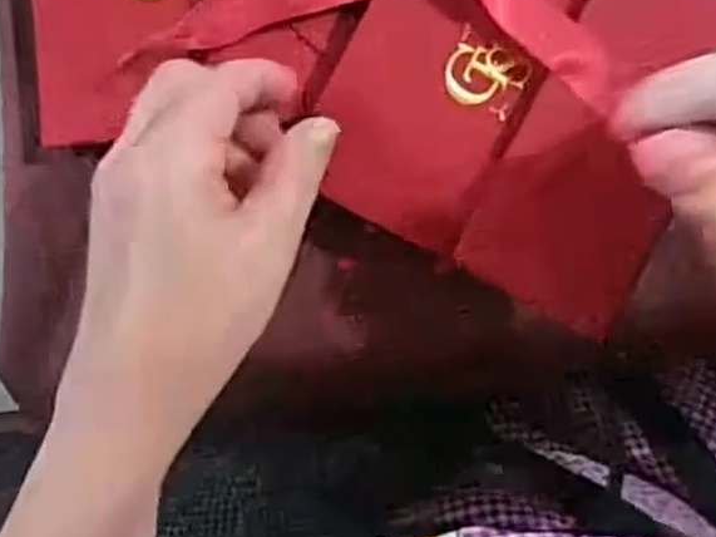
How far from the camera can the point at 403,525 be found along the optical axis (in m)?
0.43

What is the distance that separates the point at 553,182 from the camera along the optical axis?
0.34 metres

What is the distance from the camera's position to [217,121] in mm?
285

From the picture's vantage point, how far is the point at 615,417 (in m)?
0.53

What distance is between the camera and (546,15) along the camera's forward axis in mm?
329

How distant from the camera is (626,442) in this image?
51.9cm

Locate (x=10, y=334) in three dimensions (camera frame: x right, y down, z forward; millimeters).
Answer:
(-145, 27, 356)

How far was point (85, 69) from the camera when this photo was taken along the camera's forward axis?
0.34 meters

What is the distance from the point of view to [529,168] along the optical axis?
33.8 centimetres

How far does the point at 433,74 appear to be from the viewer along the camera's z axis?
1.095 feet

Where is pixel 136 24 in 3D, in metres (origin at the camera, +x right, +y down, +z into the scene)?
(-0.089, -0.097, 0.344)
